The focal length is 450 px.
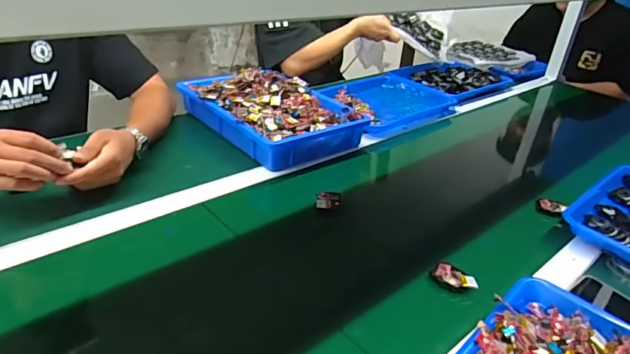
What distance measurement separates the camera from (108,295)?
2.724ft

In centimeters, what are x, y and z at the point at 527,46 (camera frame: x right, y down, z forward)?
(83.7, -51.6, 176.4)

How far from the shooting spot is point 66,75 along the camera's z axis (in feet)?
2.798

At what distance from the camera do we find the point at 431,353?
488 millimetres

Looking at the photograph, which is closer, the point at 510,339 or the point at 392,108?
the point at 510,339

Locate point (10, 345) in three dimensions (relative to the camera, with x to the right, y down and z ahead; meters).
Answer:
(-0.466, 0.257, 0.706)

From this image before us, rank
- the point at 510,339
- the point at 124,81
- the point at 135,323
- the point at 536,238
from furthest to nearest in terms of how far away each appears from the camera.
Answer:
the point at 124,81
the point at 135,323
the point at 536,238
the point at 510,339

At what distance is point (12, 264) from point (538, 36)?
178.5cm

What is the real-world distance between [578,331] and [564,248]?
229 mm

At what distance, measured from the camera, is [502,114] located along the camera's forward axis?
1.767 m

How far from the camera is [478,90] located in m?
1.223

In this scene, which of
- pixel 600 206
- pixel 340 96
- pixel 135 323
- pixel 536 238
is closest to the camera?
pixel 536 238

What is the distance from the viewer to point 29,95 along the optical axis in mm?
817

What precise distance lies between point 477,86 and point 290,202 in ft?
2.319

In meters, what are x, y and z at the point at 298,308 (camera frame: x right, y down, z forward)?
(-0.033, 0.258, 0.902)

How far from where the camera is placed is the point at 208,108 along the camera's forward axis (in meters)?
0.886

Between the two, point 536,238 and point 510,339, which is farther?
point 536,238

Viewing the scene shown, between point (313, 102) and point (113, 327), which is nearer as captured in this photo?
point (113, 327)

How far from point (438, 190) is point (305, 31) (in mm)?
1181

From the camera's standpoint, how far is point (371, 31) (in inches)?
49.53

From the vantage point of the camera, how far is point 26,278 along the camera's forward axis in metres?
0.565

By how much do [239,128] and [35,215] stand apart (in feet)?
1.117

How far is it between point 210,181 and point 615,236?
0.628m
